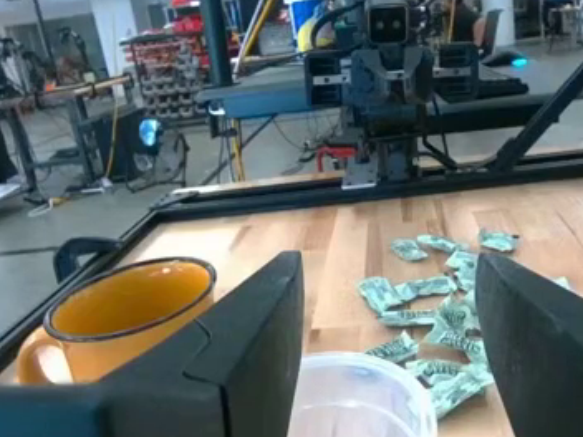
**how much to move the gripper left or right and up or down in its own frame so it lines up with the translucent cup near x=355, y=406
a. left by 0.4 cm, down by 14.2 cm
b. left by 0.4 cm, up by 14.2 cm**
a

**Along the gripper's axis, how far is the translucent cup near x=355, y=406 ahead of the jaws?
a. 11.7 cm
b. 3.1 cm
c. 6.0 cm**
a

